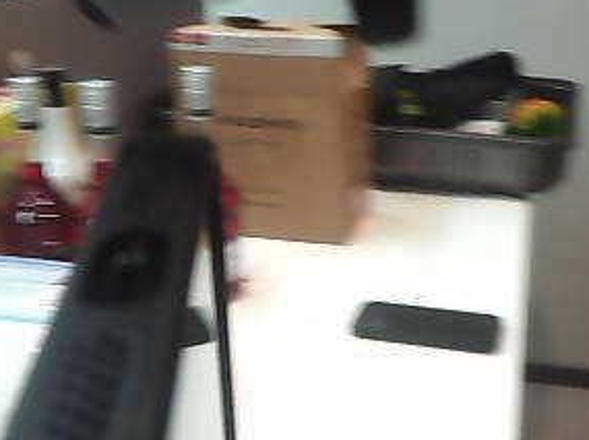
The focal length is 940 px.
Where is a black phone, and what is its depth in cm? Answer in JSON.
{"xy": [385, 321], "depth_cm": 105.1}
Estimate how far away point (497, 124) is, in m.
1.570
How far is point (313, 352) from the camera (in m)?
1.003
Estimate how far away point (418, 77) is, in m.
1.661
